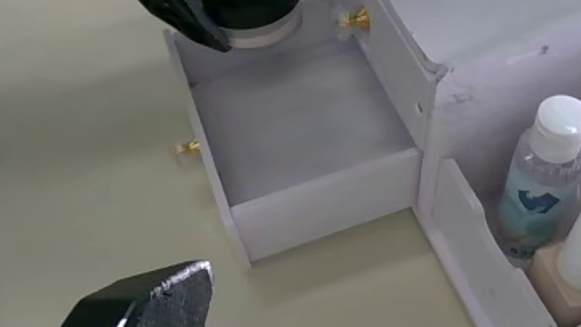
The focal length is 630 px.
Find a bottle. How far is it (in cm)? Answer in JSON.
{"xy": [549, 159], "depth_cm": 28.3}
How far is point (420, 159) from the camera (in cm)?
33.5
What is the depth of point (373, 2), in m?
0.322
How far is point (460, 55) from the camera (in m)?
0.284
